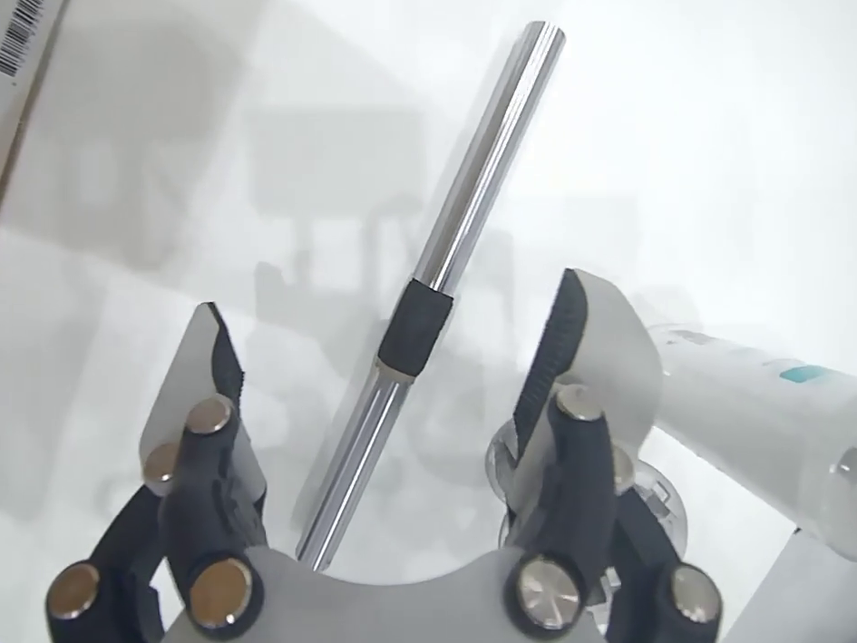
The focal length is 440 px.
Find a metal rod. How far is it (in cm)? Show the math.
Location: (477, 155)
Edge pixels: (407, 284), (453, 305)
Size in pixels = √((453 − 407)² + (305 − 284)²) = 51 px
Real size ≈ 1.8 cm
Distance from the camera = focal length × real size ÷ size in pixels = 440 × 1.8 ÷ 51 = 15.5 cm
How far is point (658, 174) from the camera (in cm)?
17.3
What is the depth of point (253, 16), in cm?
16.6
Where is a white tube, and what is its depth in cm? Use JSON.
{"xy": [745, 386], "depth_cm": 11.9}
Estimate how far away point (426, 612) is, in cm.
5.7
